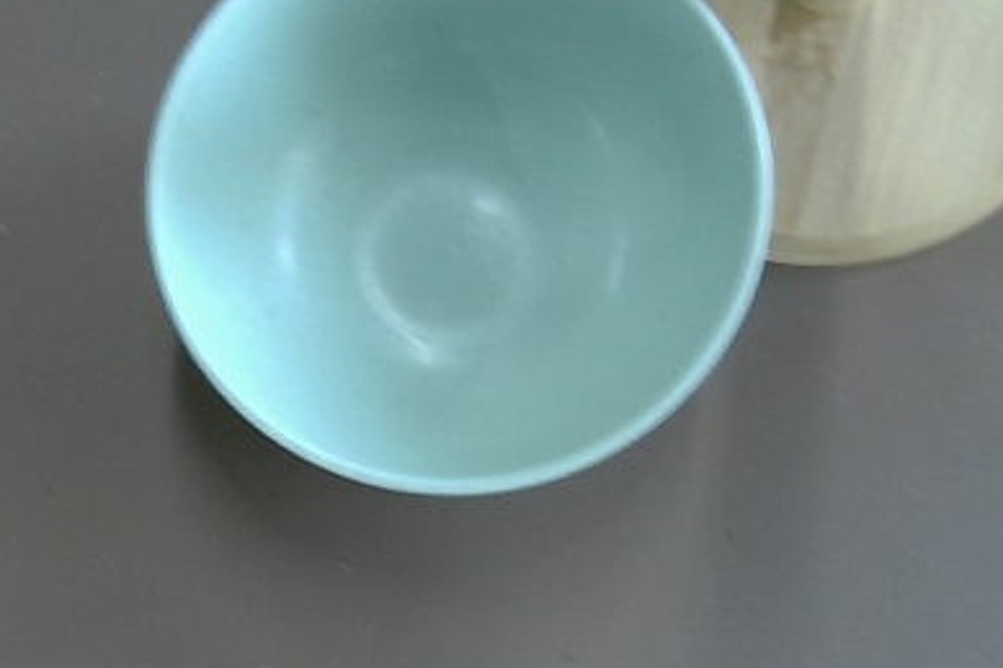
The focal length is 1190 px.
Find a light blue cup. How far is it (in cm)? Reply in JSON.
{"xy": [460, 171], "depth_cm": 31.2}
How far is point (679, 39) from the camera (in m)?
0.272
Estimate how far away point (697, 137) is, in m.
0.276
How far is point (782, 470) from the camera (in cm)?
30.8
